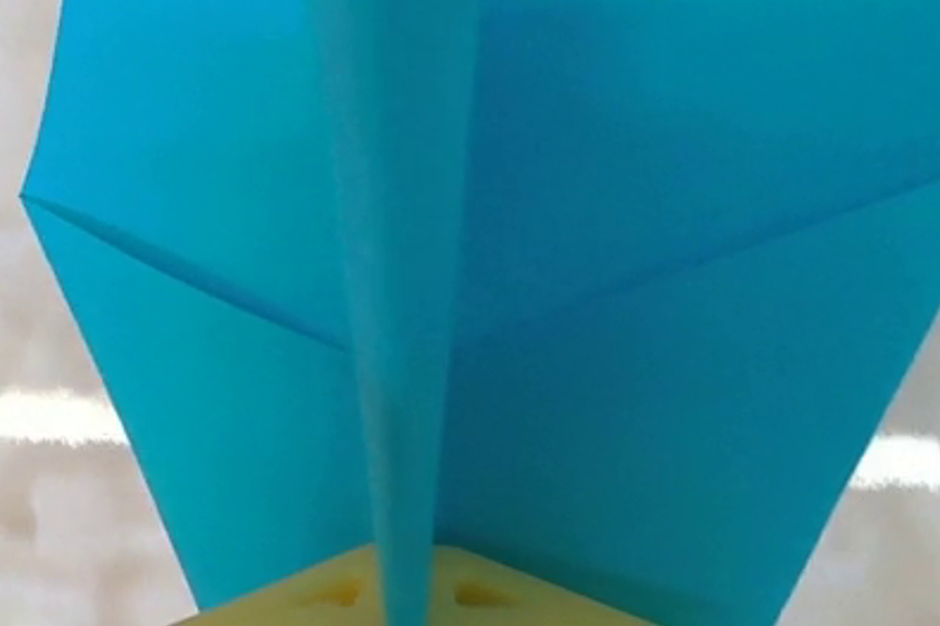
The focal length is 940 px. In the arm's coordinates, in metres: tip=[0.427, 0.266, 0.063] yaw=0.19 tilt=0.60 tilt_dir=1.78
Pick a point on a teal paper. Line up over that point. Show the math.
Teal paper: at (531, 334)
Where the gripper would land: (415, 513)
Gap right in the picture: about 0.011 m
Gap up in the picture: about 0.025 m
Picture right, in the arm's axes = (cos(yaw), sin(yaw)) = (cos(0.19), sin(0.19)) = (0.982, 0.189)
Picture up, in the arm's axes = (-sin(yaw), cos(yaw)) = (-0.189, 0.982)
Move = gap right * picture right + gap up * picture up = 0.011 * (0.982, 0.189) + 0.025 * (-0.189, 0.982) = (0.006, 0.027) m
New position = tip + move = (0.427, 0.266) + (0.006, 0.027) = (0.433, 0.293) m
Length of the move = sqrt(0.006^2 + 0.027^2) = 0.028 m
Lined up before moving (within 0.02 m)? 0.028 >= 0.02, so no
